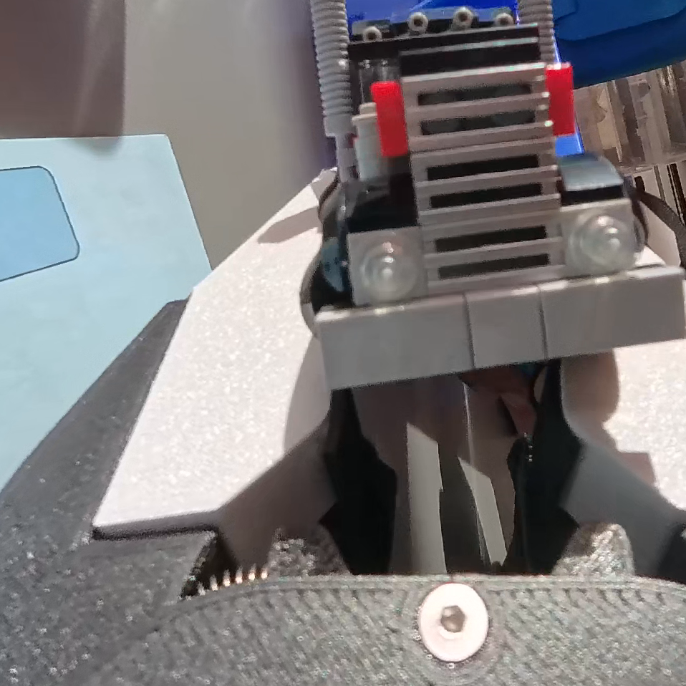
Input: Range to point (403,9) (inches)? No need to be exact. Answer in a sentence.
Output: In this image, the depth of point (403,9) is roughly 8 inches.
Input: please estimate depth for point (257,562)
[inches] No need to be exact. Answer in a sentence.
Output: The camera is separated from point (257,562) by 3 inches.
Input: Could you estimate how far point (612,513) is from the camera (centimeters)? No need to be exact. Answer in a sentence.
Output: Relative to the camera, point (612,513) sits at a depth of 7 centimeters.
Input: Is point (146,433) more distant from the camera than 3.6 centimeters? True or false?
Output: True.
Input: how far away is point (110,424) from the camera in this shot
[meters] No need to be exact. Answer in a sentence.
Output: The z-distance from the camera to point (110,424) is 0.08 meters.
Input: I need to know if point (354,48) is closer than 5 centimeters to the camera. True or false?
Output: False.
